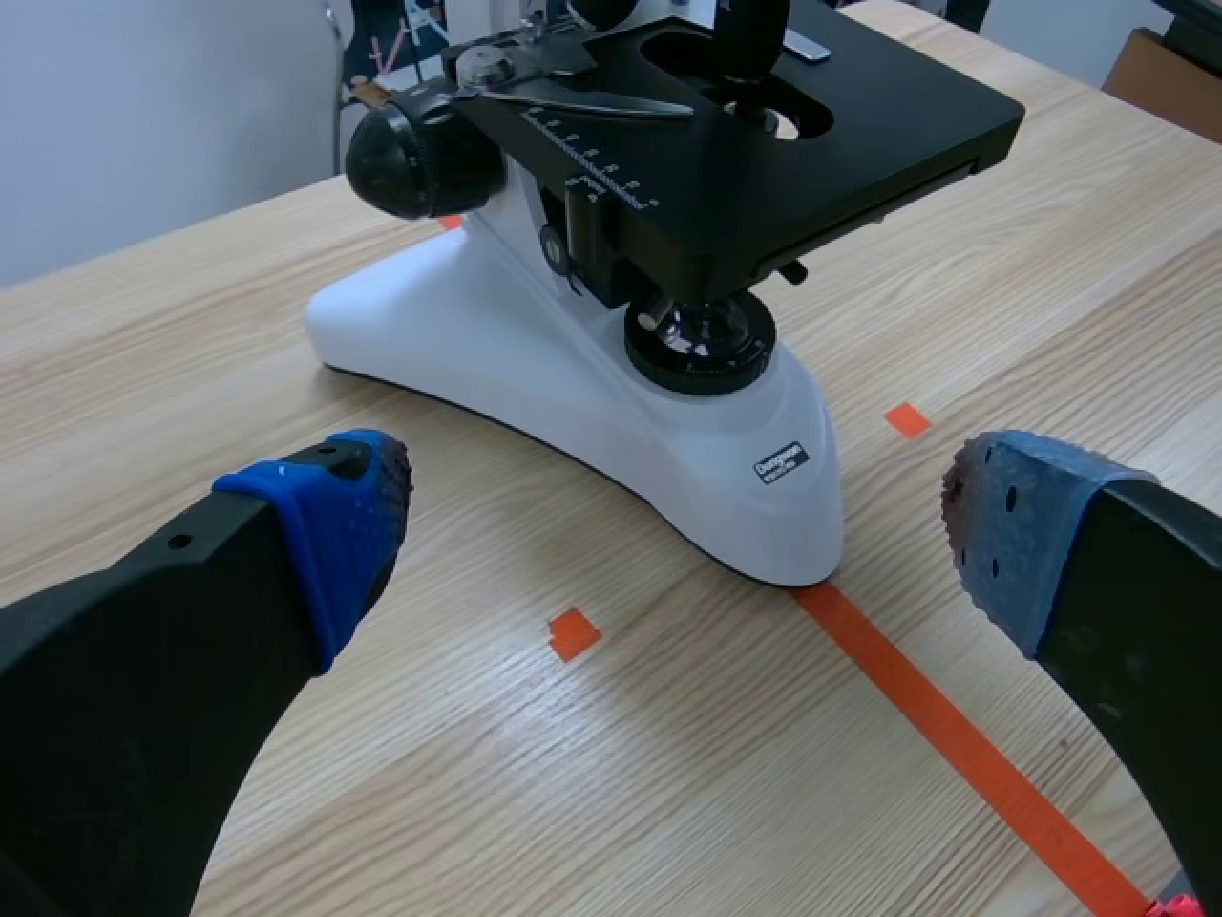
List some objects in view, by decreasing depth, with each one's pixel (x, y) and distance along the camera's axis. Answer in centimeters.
brown cardboard box: [1146, 75]; 84.8 cm
orange tape: [905, 419]; 40.2 cm
orange tape: [571, 631]; 32.7 cm
orange tape: [1085, 872]; 27.2 cm
white microscope: [623, 178]; 20.8 cm

